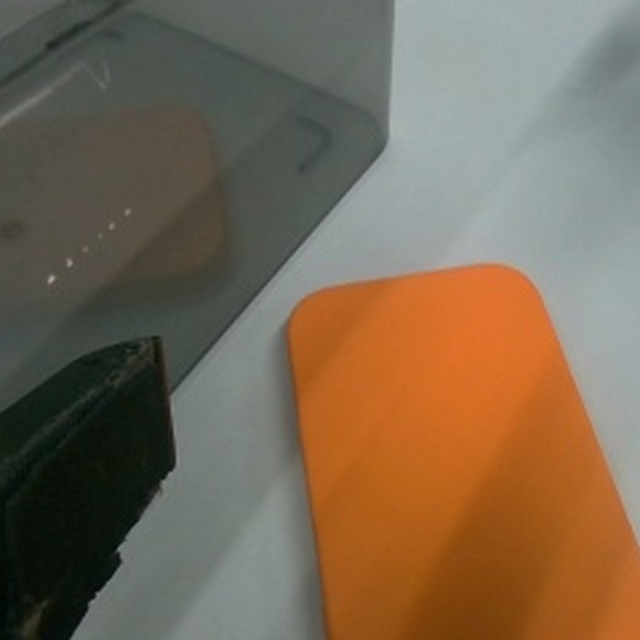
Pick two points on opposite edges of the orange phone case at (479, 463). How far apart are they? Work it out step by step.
Real span ≈ 7.4 cm
Edge pixels: (307, 487), (598, 448)
Span in the image = sqrt((598 - 307)^2 + (487 - 448)^2) = 294 px
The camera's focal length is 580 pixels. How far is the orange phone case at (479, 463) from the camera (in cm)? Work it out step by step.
Depth = focal length * real span / span in the image = 580 * 7.4 / 294 = 14.6 cm
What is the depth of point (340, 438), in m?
0.147
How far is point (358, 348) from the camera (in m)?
0.160
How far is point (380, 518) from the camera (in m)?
0.137
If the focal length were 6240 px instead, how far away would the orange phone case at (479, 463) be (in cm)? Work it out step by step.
Depth = focal length * real span / span in the image = 6240 * 7.4 / 294 = 157.1 cm
